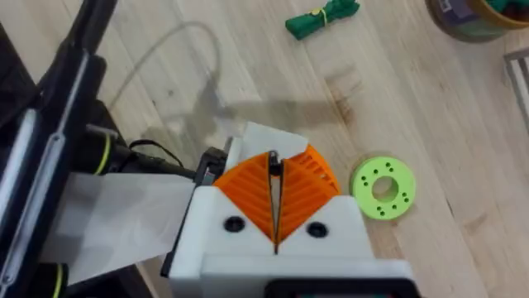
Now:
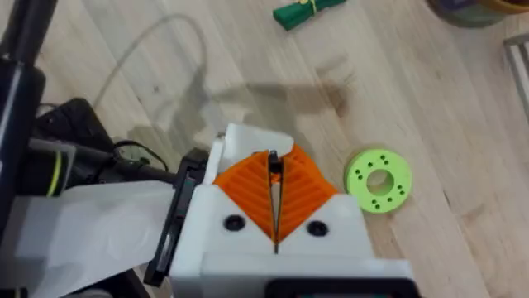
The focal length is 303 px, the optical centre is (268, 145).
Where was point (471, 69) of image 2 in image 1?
[473, 82]
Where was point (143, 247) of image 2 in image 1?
[164, 236]
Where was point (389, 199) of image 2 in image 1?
[394, 206]
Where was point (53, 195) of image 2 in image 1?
[99, 174]
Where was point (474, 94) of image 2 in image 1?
[477, 106]
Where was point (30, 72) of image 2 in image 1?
[94, 58]
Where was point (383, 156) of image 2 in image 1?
[388, 164]
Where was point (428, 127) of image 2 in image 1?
[432, 137]
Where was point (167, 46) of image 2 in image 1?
[183, 52]
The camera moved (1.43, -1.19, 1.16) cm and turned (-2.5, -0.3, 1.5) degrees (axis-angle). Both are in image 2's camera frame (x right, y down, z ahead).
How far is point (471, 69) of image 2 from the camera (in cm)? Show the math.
In image 1: (473, 82)
Lens distortion: small
With the camera's turn undone = (473, 82) rotated by (2.5, 0.3, -1.5) degrees = (476, 62)
Disparity in y = 62 − 69 = -7 px, too small to triangulate
Depth by eye ≈ 41.0 cm
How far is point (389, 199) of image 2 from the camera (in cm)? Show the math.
In image 1: (394, 206)
Lens distortion: small
With the camera's turn undone = (394, 206) rotated by (2.5, 0.3, -1.5) degrees = (396, 189)
Disparity in y = 189 − 199 = -10 px
Pixels from centre = 189 − 145 = 44 px
Depth = (focal length × move down − pixels from centre × move ahead) ÷ disparity = (303 × (-1.19) − 44 × 1.16) ÷ (-10) = (-360.57 − 51.04) ÷ (-10) = -411.61 ÷ (-10) = 41.2 cm
